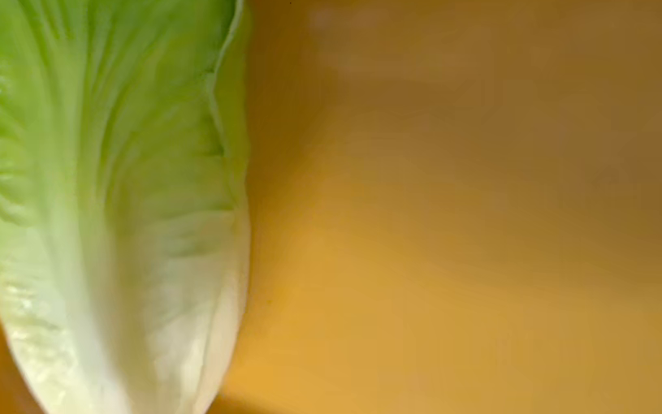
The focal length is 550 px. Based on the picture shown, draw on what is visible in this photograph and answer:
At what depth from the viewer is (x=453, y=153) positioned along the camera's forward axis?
0.19 meters

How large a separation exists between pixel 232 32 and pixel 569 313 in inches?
4.66

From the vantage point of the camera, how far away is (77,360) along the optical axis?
12.5cm

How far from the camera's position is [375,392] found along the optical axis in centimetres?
18.8

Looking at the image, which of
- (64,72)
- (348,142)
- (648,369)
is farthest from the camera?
(348,142)

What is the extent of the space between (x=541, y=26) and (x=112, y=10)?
128 mm

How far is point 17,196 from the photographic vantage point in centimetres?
11.6

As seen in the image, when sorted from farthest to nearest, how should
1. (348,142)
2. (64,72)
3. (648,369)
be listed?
(348,142), (648,369), (64,72)

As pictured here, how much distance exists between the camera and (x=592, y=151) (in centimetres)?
18.4

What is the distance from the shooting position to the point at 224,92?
13.3 centimetres

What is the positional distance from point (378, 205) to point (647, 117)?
0.07m

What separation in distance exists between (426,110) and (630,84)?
49 mm

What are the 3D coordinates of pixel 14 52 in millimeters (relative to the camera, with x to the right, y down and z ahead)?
(-71, -34, 110)

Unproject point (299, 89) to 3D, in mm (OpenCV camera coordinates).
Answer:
(-13, -39, 202)

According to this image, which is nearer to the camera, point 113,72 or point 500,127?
point 113,72

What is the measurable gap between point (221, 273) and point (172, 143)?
0.120 feet

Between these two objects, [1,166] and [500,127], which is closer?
[1,166]

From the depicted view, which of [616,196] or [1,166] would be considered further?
[616,196]

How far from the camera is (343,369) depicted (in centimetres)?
19.0

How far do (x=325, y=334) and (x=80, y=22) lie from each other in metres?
0.12

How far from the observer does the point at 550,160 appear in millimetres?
185

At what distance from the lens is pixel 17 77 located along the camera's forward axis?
111mm

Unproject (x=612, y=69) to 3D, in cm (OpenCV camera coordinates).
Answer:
(7.1, -3.5, 18.5)
